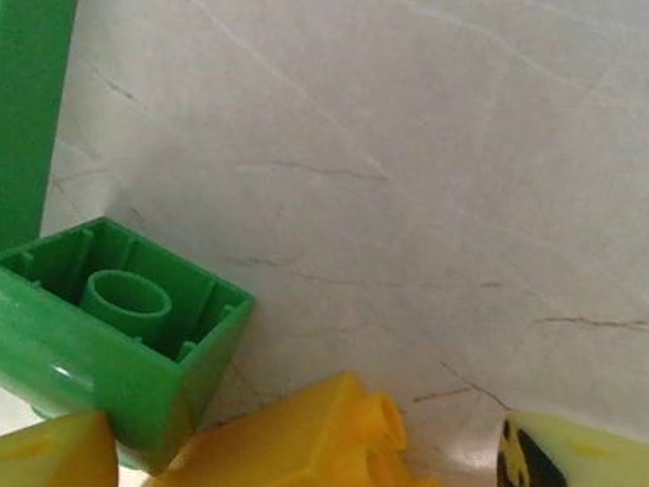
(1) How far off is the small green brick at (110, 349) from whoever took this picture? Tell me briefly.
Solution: Approximately 3.4 inches.
